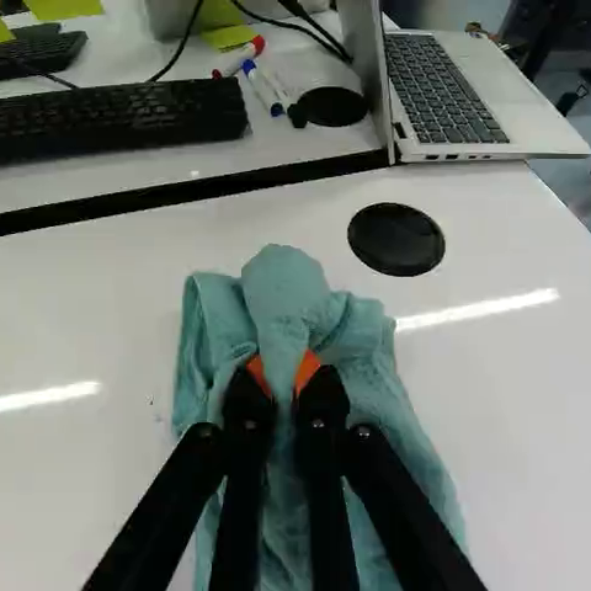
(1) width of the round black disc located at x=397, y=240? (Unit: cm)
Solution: 9.1
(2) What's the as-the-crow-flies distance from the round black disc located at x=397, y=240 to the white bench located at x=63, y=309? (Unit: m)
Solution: 0.300
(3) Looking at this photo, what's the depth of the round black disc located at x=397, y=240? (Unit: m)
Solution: 0.276
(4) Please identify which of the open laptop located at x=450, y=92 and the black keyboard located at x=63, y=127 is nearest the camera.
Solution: black keyboard
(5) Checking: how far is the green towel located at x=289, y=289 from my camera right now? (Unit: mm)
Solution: 169
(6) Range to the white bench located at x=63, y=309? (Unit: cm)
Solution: 24.4
